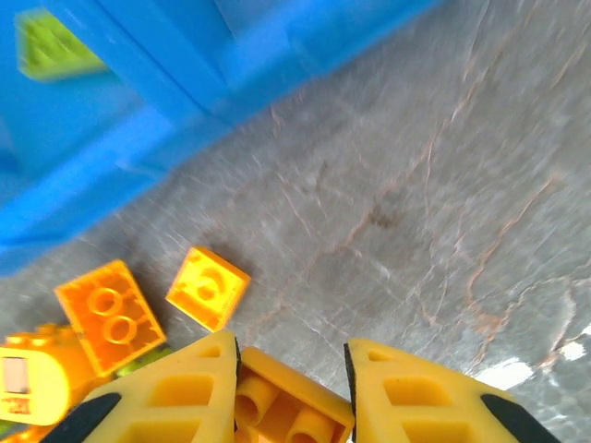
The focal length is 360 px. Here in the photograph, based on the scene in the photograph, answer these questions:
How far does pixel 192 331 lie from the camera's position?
195mm

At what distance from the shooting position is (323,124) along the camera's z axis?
174mm

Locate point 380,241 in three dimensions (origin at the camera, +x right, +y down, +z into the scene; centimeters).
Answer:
(3.8, 1.1, 16.8)

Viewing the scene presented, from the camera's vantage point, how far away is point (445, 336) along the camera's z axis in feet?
0.529

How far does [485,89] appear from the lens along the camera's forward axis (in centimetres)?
15.5

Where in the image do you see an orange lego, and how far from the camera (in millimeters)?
(294, 412), 83 millimeters

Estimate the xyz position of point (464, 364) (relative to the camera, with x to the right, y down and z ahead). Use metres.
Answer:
(0.074, 0.065, 0.159)

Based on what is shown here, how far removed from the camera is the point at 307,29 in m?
0.124

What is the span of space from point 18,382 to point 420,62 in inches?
10.02

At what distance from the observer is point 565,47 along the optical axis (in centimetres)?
14.7

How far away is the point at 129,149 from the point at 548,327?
7.31 inches

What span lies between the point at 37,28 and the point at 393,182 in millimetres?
209

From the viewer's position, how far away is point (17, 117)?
219mm

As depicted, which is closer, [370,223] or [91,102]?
[370,223]

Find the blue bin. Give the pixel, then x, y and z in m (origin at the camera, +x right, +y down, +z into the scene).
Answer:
(186, 92), at (-0.040, -0.044, 0.125)

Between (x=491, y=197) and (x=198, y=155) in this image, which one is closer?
(x=491, y=197)

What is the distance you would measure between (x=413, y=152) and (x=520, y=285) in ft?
0.241

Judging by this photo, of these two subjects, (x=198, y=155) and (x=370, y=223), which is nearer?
(x=370, y=223)

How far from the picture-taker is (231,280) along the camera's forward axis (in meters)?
0.177
